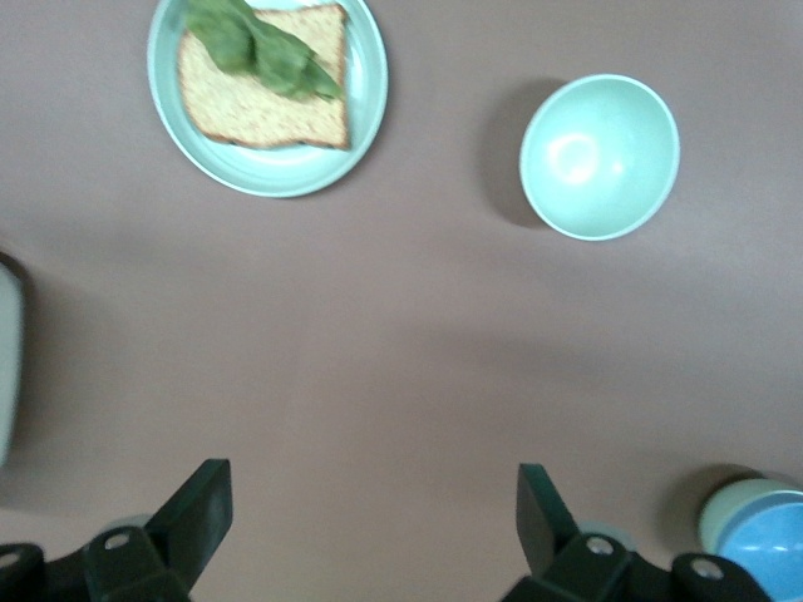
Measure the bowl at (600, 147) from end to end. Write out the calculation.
Real size ≈ 13.4 cm
Opposite edges: (540, 216), (659, 98)
Size in the image = √((659 − 540)² + (216 − 98)²) = 168 px
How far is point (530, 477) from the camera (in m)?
0.139
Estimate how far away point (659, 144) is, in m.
0.418
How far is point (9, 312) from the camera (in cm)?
44.5
